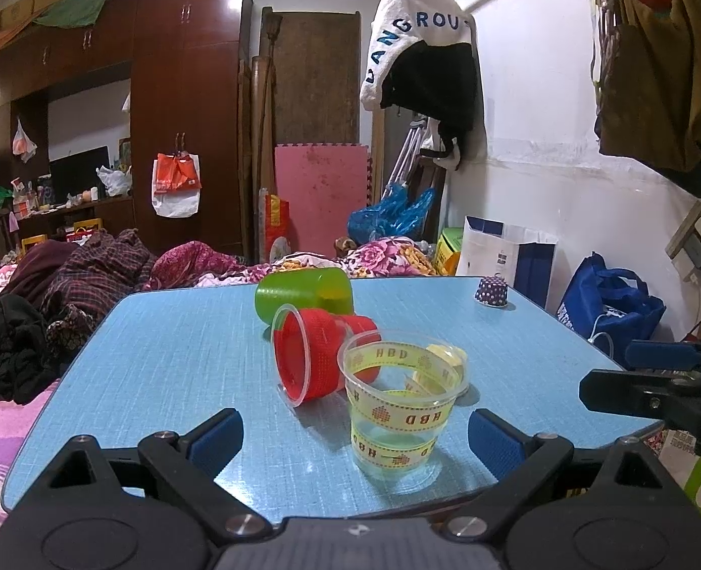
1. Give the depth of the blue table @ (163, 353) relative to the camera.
34.1 centimetres
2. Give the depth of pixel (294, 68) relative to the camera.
259.3 centimetres
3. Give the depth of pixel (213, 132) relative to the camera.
222.5 centimetres
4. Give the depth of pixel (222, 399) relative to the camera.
28.2 centimetres
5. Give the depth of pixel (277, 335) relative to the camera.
30.2 centimetres
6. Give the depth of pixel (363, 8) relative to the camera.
249.6 centimetres
